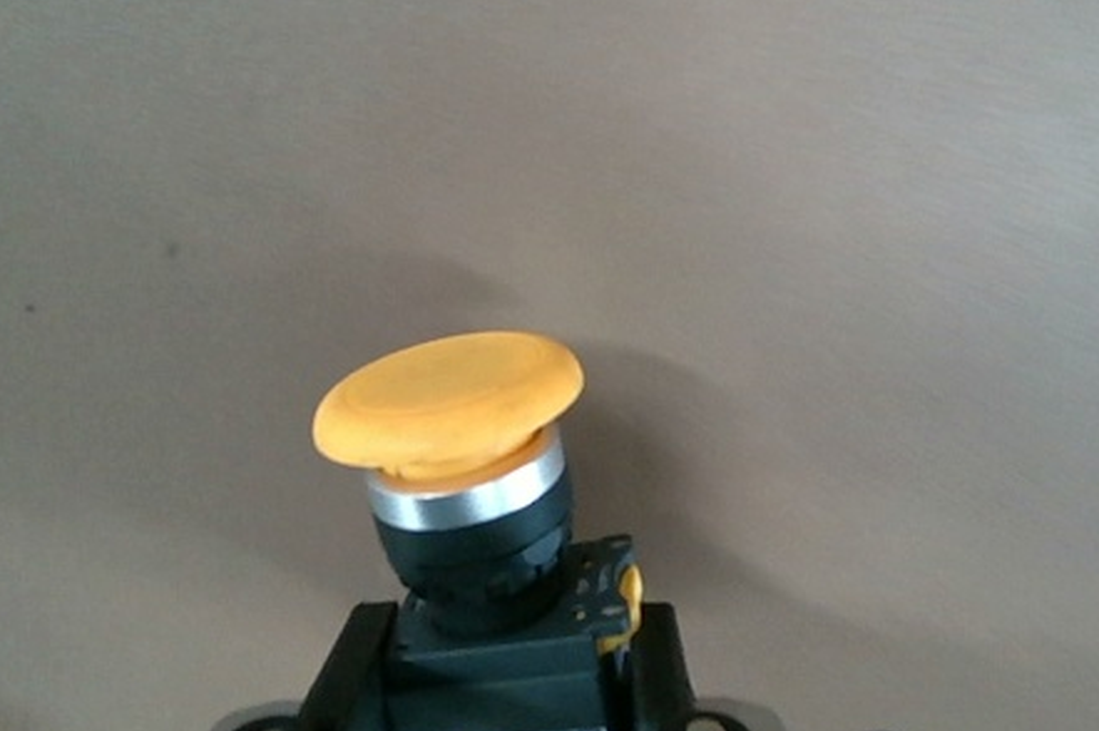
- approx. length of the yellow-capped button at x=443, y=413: 3.7 cm.
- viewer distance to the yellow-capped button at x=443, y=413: 12.7 cm.
